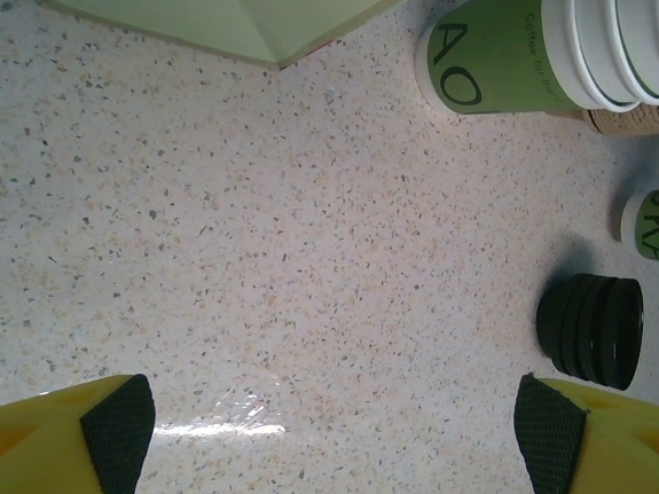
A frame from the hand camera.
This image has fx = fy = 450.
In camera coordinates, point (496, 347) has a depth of 36.1 cm.
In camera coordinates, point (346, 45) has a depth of 25.5 cm.
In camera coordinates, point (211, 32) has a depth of 19.2 cm.
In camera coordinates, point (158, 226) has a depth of 20.9 cm.
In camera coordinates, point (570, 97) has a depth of 21.5 cm.
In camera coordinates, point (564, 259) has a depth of 40.4 cm.
